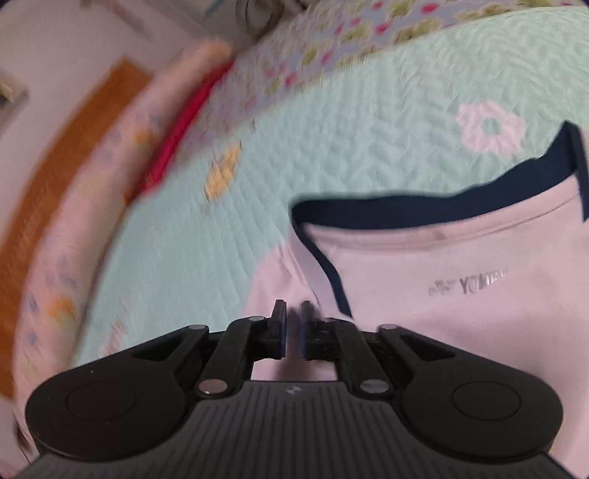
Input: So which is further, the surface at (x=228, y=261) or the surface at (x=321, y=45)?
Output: surface at (x=321, y=45)
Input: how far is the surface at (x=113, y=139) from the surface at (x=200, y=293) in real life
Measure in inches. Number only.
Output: 31.7
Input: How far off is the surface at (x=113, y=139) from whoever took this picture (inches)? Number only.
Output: 29.0
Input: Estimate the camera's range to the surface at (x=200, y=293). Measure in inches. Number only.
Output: 10.9
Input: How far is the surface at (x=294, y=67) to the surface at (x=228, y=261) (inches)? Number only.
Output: 16.5
